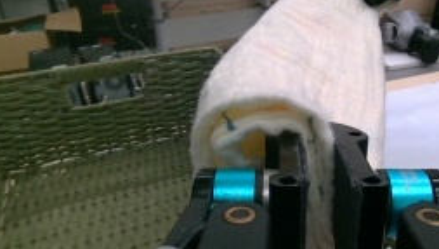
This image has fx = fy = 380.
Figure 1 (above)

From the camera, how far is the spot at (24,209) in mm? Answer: 410 millimetres
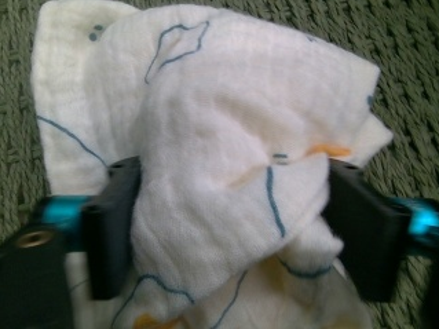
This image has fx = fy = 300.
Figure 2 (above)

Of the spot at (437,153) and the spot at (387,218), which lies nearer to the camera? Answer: the spot at (387,218)
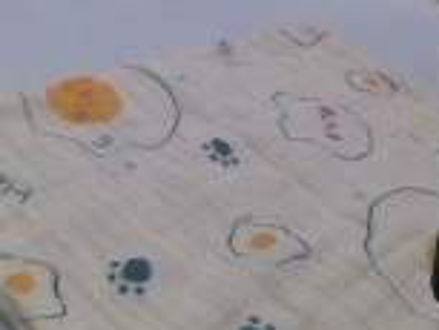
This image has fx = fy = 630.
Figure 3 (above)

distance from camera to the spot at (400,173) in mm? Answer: 306 millimetres
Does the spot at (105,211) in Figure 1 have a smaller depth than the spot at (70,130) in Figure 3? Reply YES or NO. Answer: NO
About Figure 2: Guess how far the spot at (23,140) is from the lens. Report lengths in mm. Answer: 124 millimetres
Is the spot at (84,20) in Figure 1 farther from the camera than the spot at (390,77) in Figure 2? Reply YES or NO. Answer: YES
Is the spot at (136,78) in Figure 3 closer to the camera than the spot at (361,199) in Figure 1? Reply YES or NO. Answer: NO
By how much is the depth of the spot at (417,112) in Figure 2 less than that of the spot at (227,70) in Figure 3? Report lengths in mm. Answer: 199 millimetres
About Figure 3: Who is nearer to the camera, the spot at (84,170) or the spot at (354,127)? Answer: the spot at (84,170)
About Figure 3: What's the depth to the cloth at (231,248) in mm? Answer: 232 millimetres
